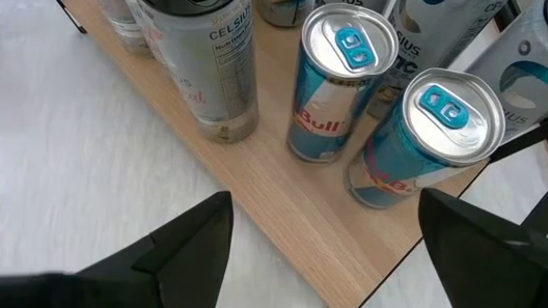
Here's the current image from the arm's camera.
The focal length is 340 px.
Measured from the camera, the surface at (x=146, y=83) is 31.7 centimeters away.
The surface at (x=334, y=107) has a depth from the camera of 19.3 centimeters.
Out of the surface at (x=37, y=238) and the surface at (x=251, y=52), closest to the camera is the surface at (x=251, y=52).
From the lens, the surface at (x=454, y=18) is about 18.4 centimeters away.
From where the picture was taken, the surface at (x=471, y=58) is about 39.2 centimeters away.
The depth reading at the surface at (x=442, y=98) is 16.5 centimeters.
